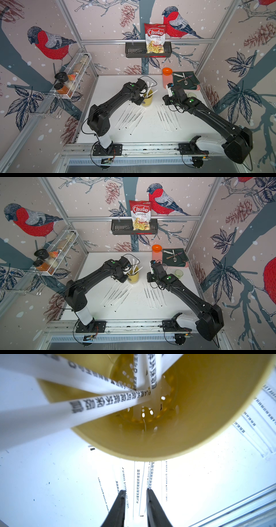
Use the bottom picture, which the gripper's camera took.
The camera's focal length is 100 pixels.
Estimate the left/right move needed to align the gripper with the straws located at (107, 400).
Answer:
Approximately 1.9 centimeters to the left.
